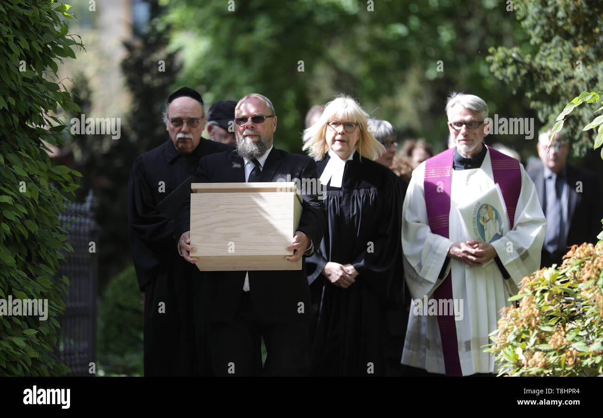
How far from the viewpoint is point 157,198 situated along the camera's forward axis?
14.3 metres

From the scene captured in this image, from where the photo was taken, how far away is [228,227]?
1142 centimetres

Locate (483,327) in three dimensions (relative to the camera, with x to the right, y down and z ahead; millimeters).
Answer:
(1567, 1023, 13766)

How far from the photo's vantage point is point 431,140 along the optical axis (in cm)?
3912

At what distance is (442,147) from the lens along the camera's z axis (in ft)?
132

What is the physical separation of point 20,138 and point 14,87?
0.48 m

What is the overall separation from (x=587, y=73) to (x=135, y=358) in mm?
10885

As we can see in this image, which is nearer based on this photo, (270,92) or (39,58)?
(39,58)

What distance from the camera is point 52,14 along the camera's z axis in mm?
12562

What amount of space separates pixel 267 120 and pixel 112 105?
4306 cm

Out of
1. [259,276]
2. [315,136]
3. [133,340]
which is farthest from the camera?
[133,340]

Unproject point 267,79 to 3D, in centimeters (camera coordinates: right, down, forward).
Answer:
(-87, -332, 4087)

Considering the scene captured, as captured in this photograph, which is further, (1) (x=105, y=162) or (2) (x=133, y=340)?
(1) (x=105, y=162)

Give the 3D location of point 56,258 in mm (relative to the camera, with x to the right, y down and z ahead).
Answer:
(-1919, 387, 12508)

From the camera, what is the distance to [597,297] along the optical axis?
972 centimetres

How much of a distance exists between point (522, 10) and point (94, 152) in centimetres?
2150

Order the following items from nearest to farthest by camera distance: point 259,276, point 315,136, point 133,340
point 259,276
point 315,136
point 133,340

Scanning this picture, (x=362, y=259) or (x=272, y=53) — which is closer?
(x=362, y=259)

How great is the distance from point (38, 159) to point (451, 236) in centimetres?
383

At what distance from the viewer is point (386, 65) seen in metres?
41.0

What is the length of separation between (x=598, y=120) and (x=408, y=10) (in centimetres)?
2920

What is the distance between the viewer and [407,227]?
46.8 ft

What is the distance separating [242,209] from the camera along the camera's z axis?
451 inches
